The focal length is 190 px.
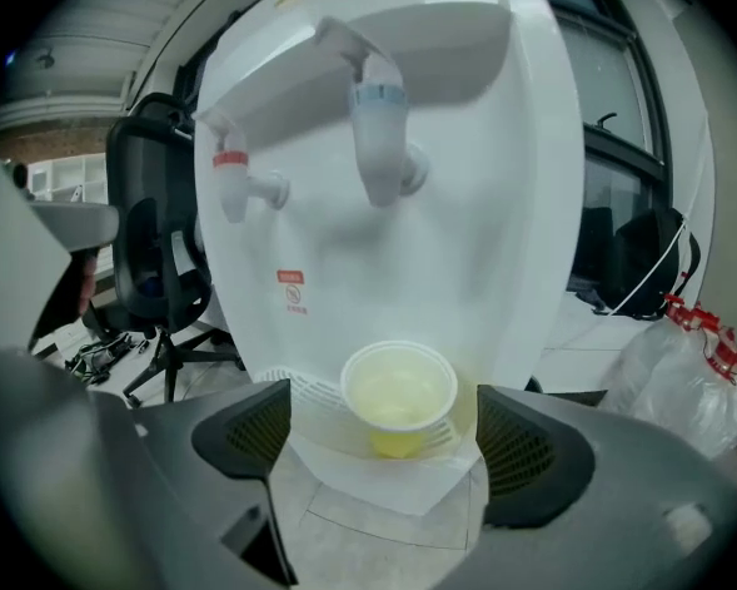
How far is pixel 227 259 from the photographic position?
0.167 m

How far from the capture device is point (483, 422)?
0.211 ft

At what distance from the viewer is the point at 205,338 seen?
877mm

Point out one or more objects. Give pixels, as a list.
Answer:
- white drip tray (308,400)
- white water dispenser (507,207)
- red-capped tap (234,179)
- cup (398,397)
- blue-capped tap (383,124)

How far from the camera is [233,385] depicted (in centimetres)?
71.2

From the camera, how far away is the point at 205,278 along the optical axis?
2.177ft

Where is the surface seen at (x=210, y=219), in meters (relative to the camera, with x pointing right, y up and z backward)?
(-0.154, 0.073, -0.149)

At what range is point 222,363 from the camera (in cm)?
77.3

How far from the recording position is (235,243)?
16.1 centimetres

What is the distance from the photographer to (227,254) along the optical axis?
165 millimetres
